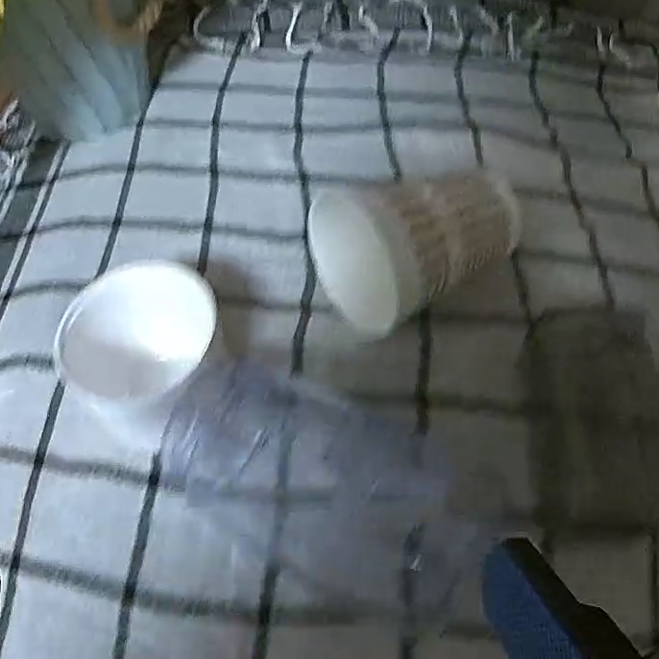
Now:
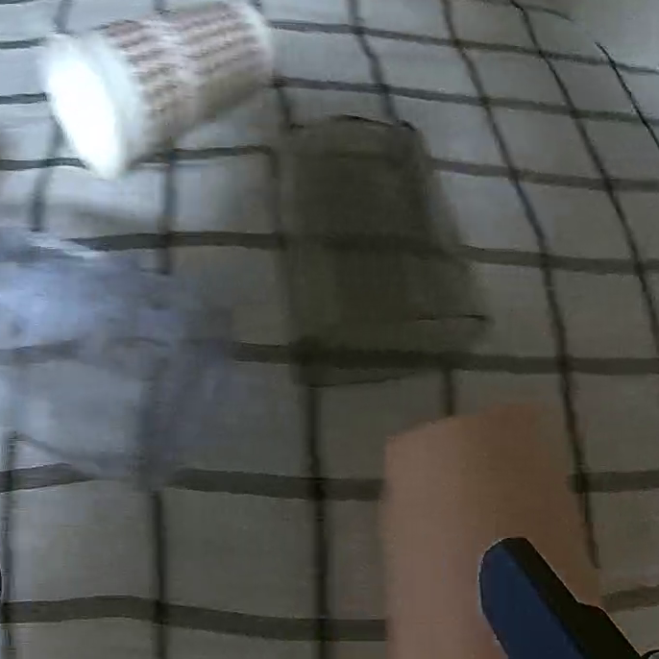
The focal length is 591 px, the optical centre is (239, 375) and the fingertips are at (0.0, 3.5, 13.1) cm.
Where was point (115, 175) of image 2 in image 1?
[385, 335]
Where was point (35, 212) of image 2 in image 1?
[296, 358]
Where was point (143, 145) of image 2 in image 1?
[413, 309]
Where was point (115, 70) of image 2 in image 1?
[400, 238]
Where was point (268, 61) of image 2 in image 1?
[515, 234]
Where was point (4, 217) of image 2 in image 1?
[269, 360]
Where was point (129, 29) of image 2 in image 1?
[405, 195]
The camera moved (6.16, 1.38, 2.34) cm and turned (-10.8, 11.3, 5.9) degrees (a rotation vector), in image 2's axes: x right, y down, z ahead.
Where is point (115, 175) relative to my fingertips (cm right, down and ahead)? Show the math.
Match in image 1: (385, 335)
Lens distortion: significant, but it mostly cancels in the depth
Without the rotation = (385, 335) rotated by (10.8, -11.3, -5.9) degrees = (258, 214)
Disparity in x = 258 - 115 = 143 px
Pixels from centre = 258 - 239 = 19 px
Depth = (focal length * move right - pixels from centre * move ahead) / disparity = (591 * 6.16 - 19 * 2.34) / 143 = (3640.56 - 44.46) / 143 = 3596.1 / 143 = 25.1 cm
Right of the camera: about -5.6 cm
Down from the camera: about -9.1 cm
Offset = (right, down, depth) - fingertips = (-5.6, -9.1, 25.1) - (0.0, 3.5, 13.1) = (-5.6, -12.6, 12.0) cm
Is that point where the fingertips would close? no
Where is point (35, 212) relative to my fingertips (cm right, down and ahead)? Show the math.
Match in image 1: (296, 358)
Lens distortion: too large to triangulate
Depth by eye: about 25.5 cm
Right of the camera: about -9.5 cm
Down from the camera: about -7.6 cm
Offset = (right, down, depth) - fingertips = (-9.5, -7.6, 25.5) - (0.0, 3.5, 13.1) = (-9.5, -11.1, 12.4) cm
Is that point where the fingertips would close? no
